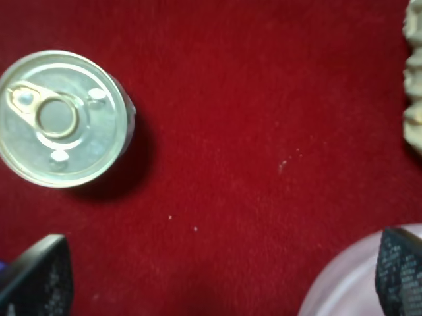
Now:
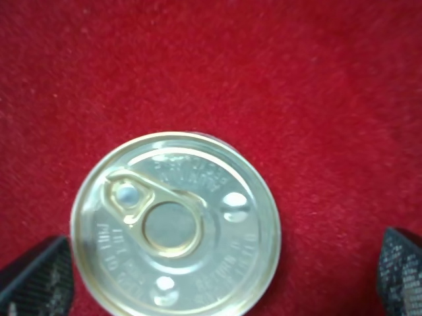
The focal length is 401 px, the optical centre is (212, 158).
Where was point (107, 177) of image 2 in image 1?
[9, 87]
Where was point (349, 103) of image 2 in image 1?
[182, 32]
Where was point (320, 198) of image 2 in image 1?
[173, 101]
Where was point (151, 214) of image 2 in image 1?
[42, 109]
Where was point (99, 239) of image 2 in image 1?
[10, 131]
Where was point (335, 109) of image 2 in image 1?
[174, 37]
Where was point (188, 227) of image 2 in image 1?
[68, 116]
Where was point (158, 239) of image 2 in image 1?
[49, 126]
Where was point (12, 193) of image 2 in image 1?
out of view
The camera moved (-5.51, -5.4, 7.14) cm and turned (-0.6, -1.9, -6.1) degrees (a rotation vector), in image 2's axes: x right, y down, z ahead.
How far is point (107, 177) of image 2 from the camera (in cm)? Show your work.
In image 1: (9, 87)
Lens distortion: small
Without the rotation = (9, 87) rotated by (0.6, 1.9, 6.1) degrees = (34, 64)
Parallax in y = 64 - 177 = -113 px
Pixels from centre = 64 - 158 = -94 px
Depth = (focal length * move down - pixels from centre * move ahead) / parallax = (401 * (-5.4) - (-94) * 7.14) / (-113) = (-2165.4 - (-671.16)) / (-113) = -1494.24 / (-113) = 13.2 cm
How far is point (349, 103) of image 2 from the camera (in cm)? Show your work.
In image 1: (182, 32)
Lens distortion: small
Without the rotation = (182, 32) rotated by (0.6, 1.9, 6.1) degrees = (209, 26)
Parallax in x = 209 - 349 = -140 px
Pixels from centre = 209 - 212 = -3 px
Depth = (focal length * move right - pixels from centre * move ahead) / parallax = (401 * (-5.51) - (-3) * 7.14) / (-140) = (-2209.51 - (-21.42)) / (-140) = -2188.09 / (-140) = 15.6 cm
